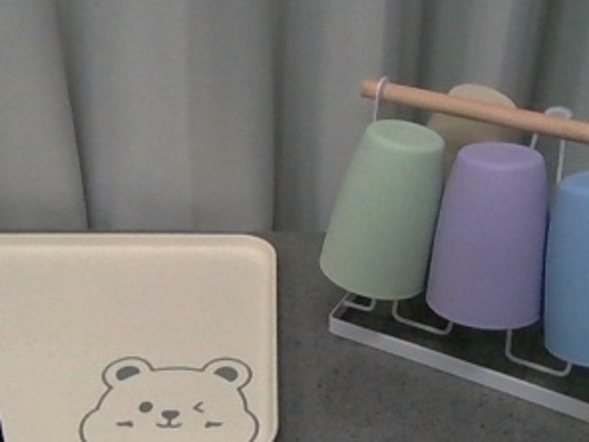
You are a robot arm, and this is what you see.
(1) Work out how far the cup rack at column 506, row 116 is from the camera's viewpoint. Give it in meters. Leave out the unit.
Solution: 0.534
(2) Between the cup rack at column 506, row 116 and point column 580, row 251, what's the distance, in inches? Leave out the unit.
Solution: 4.2
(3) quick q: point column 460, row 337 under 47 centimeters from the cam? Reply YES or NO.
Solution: NO
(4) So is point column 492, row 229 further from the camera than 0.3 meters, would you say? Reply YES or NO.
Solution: YES
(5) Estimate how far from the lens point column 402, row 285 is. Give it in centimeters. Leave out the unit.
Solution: 55.4
